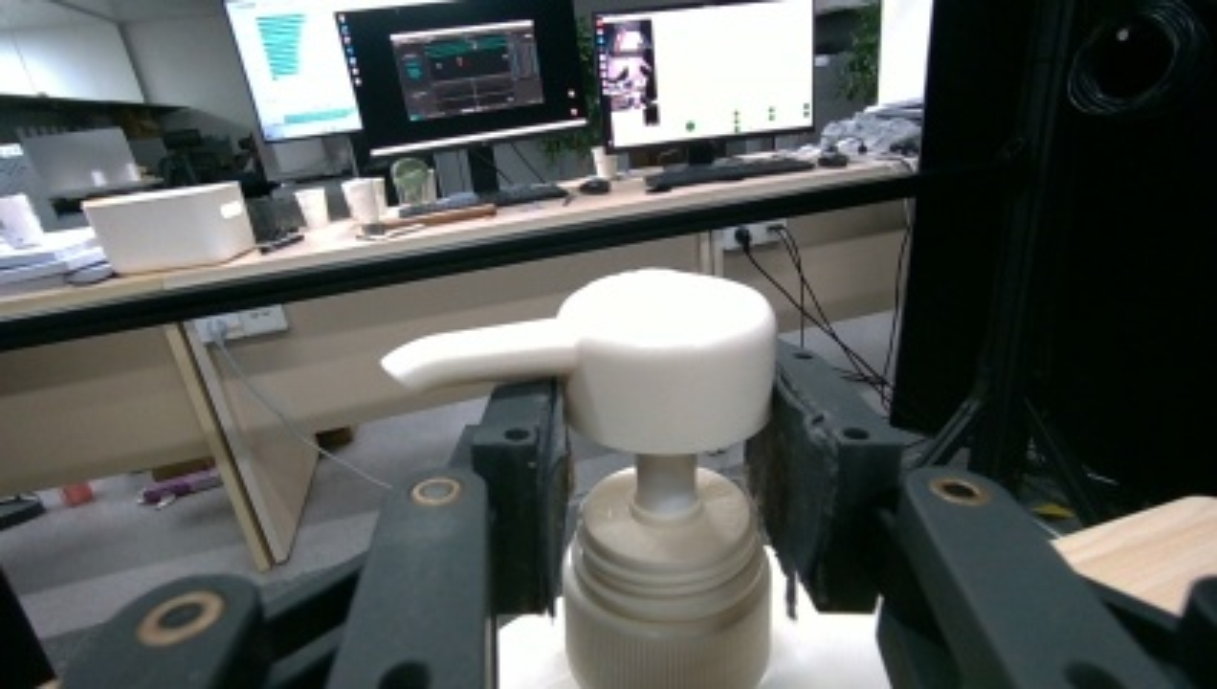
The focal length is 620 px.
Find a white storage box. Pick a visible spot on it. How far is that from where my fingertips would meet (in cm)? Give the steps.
Where the fingertips would meet: at (660, 386), depth ≈ 11.4 cm
White storage box: at (176, 228), depth ≈ 122.4 cm
Ahead = object depth - fingertip depth = 122.4 - 11.4 = 111.0 cm
Right of the fingertips ≈ -86.4 cm
Down from the fingertips ≈ -24.1 cm
Distance = sqrt(ahead^2 + right^2 + down^2) = sqrt(111.0^2 + (-86.4)^2 + (-24.1)^2) = 142.7 cm
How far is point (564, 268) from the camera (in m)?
1.463
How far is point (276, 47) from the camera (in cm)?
339.6
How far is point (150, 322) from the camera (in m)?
0.799
